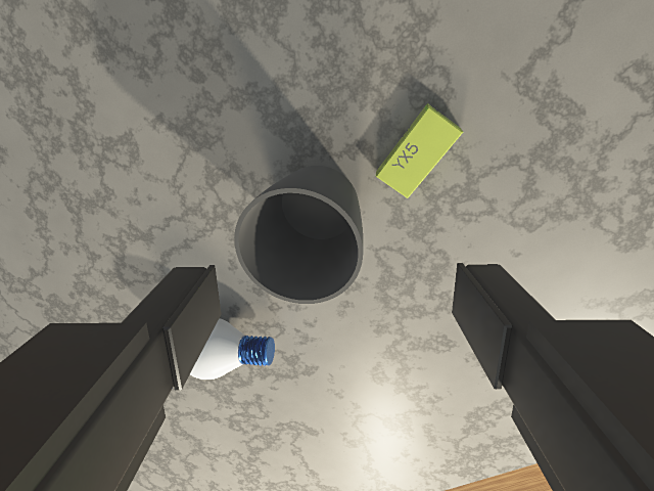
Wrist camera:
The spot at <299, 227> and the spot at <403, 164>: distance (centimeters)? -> about 9.6 cm
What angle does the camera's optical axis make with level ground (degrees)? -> about 60°
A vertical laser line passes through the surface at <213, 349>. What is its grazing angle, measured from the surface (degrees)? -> about 40°
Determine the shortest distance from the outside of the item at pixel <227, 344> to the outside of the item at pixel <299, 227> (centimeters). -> about 9.1 cm
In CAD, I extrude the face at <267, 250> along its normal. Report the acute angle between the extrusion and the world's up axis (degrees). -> about 83°
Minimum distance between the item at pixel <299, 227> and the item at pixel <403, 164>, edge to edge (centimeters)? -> about 1.8 cm
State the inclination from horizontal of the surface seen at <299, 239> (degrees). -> about 80°
